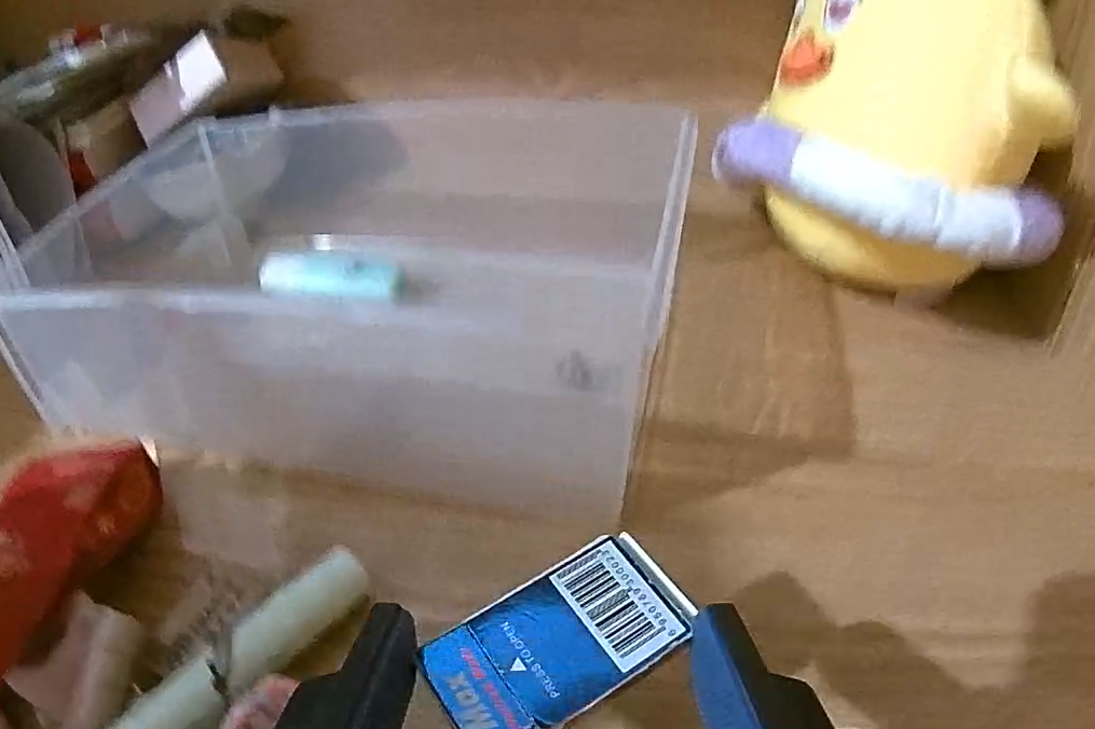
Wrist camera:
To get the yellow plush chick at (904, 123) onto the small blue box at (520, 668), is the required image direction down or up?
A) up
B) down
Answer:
B
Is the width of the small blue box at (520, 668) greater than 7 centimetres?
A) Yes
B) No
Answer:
B
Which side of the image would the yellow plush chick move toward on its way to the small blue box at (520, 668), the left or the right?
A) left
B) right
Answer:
A
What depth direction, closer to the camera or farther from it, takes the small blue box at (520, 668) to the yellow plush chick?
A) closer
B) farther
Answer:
B
